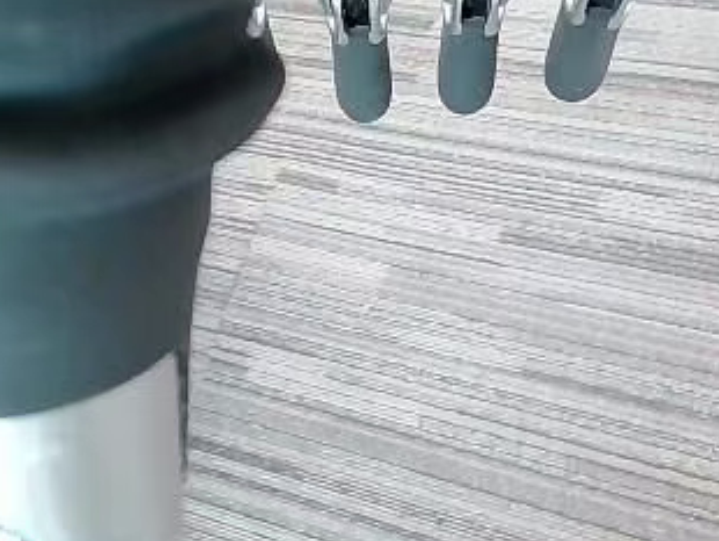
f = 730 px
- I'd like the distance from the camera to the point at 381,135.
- 694 millimeters
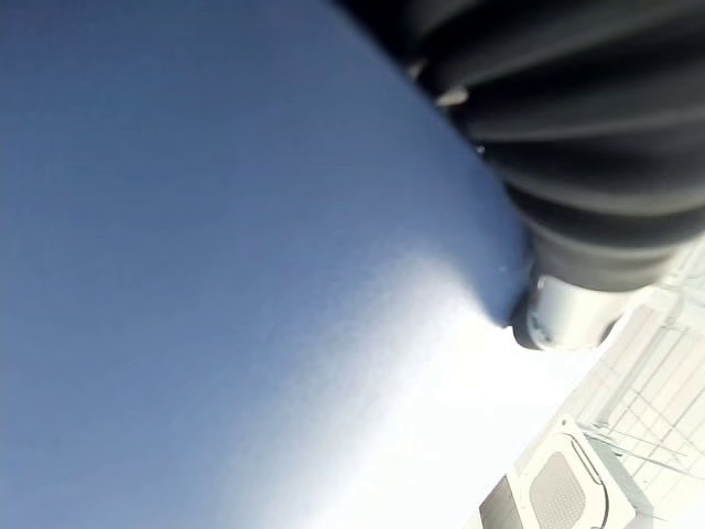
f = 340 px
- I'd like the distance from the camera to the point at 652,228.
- 62 millimeters
